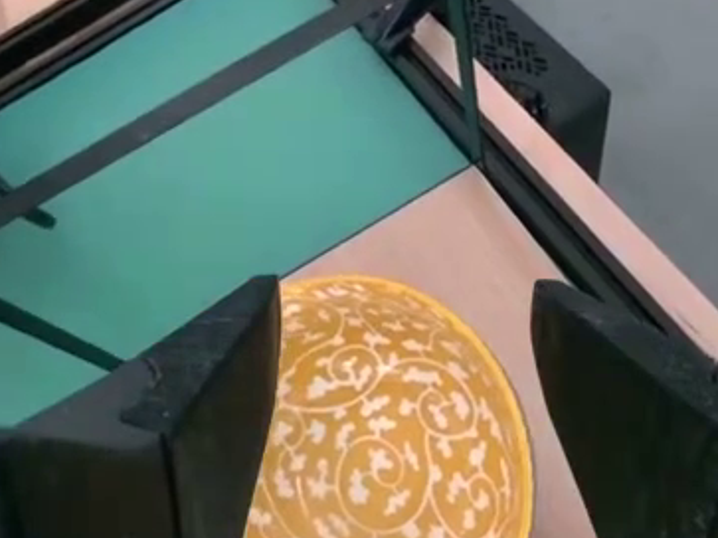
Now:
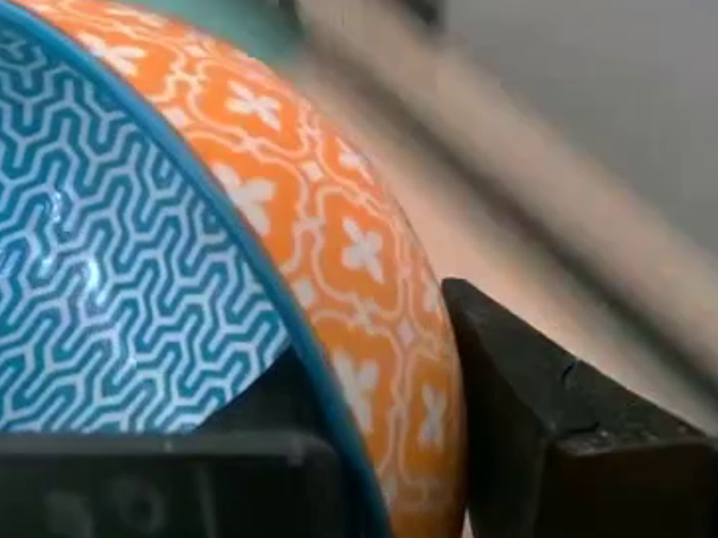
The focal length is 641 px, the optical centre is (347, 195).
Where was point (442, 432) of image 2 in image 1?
moved
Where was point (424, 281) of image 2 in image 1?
moved
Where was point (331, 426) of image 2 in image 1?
on the gripper
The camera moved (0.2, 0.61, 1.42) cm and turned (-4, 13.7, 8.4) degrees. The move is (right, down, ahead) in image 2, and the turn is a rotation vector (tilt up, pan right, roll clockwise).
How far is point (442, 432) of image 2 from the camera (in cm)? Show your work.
Same point in image 1: it moved, so can't triangulate
Estimated depth ≈ 7.3 cm
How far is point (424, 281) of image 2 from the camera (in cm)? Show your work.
Same point in image 1: it moved, so can't triangulate
Estimated depth ≈ 8.1 cm
